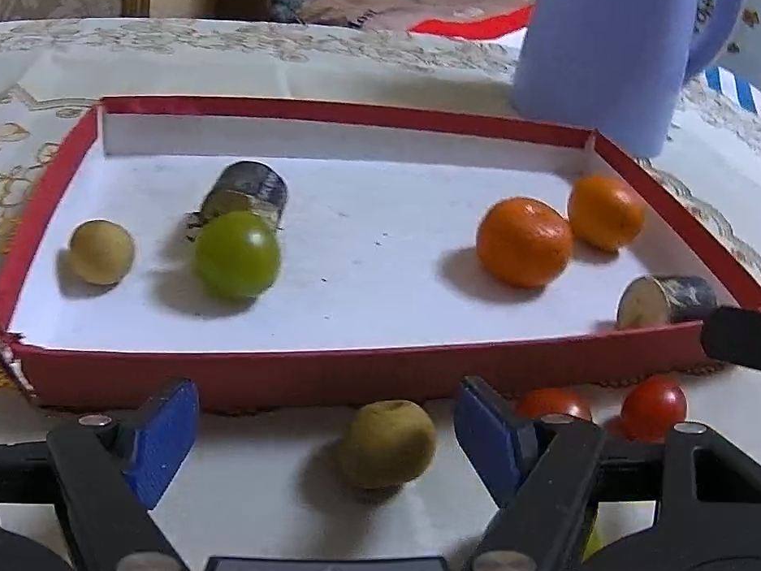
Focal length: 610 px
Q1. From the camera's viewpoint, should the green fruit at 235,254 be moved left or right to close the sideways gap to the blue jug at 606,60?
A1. Right.

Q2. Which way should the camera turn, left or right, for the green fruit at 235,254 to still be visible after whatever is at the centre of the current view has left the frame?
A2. Left.

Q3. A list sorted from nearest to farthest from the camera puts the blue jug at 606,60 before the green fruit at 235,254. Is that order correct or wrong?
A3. Wrong.

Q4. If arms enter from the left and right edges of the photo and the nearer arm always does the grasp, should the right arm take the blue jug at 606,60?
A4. Yes.

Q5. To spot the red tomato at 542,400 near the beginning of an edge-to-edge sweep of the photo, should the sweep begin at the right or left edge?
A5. Right.

